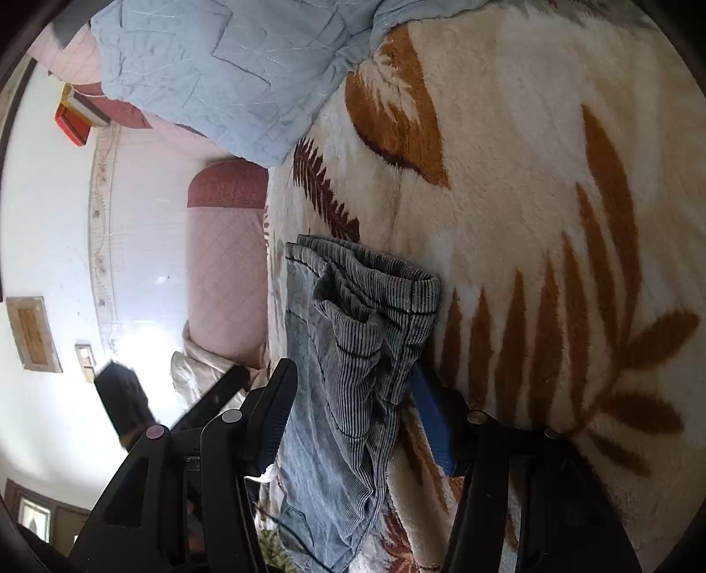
Prompt: Where along the depth axis is the surface at column 371, row 361, counting from the camera? Report lengths in m.
Response: about 0.117 m

Prompt: The surface at column 176, row 342 — depth? Report lengths in m.
Response: about 0.782 m

Prompt: What depth would a depth sensor at the camera report for the surface at column 509, row 249? Report lengths in m.
Response: about 0.078 m

